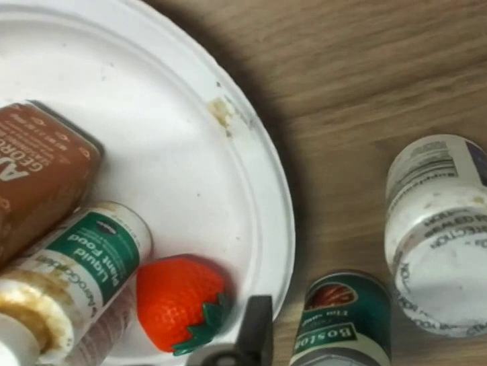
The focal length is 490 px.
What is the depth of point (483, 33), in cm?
18.9
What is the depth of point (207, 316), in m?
0.23
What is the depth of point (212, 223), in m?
0.25
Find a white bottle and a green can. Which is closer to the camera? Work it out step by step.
White bottle: at (455, 239), depth ~ 14.1 cm
Green can: at (342, 347), depth ~ 20.0 cm
Compare the depths: 14.1 < 20.0
Answer: white bottle
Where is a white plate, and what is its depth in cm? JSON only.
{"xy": [94, 56], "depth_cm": 21.1}
